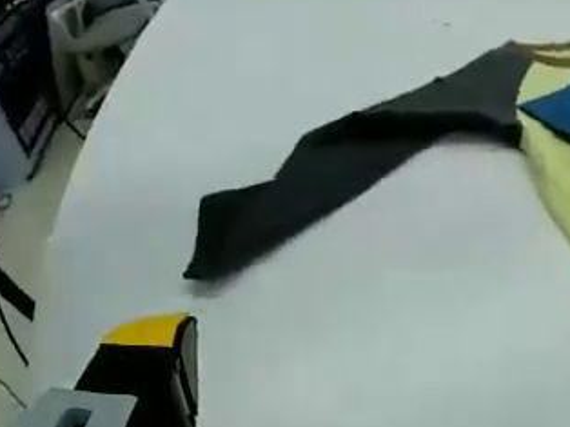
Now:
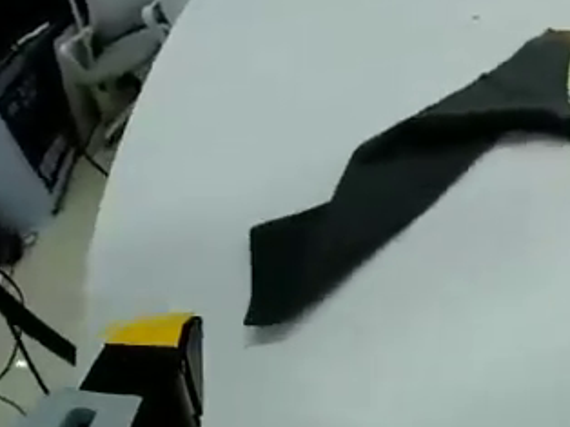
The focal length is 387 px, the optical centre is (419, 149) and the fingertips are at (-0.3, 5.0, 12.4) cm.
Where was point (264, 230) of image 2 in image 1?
[213, 200]
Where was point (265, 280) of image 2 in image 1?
[206, 242]
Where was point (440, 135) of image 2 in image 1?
[385, 128]
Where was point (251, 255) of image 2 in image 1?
[198, 221]
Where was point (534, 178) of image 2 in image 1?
[467, 177]
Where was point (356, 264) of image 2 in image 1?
[288, 236]
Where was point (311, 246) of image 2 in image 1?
[246, 215]
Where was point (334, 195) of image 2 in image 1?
[278, 173]
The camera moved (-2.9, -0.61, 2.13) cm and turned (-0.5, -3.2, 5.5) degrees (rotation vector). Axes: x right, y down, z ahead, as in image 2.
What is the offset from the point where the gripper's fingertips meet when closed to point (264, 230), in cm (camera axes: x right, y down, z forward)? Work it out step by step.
Same point in image 1: (213, 200)
Lens distortion: too large to triangulate
Estimated depth ≈ 24.1 cm
Right of the camera ≈ -10.4 cm
Down from the camera ≈ 5.4 cm
Offset = (right, down, depth) - fingertips = (-10.4, 5.4, 24.1) - (-0.3, 5.0, 12.4) = (-10.1, 0.4, 11.7) cm
Between the fingers? no
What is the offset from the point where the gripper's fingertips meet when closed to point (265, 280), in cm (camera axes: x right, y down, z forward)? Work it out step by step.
Same point in image 1: (206, 242)
Lens distortion: too large to triangulate
Estimated depth ≈ 21.0 cm
Right of the camera ≈ -9.2 cm
Down from the camera ≈ 7.9 cm
Offset = (right, down, depth) - fingertips = (-9.2, 7.9, 21.0) - (-0.3, 5.0, 12.4) = (-8.9, 2.9, 8.6) cm
Between the fingers? no
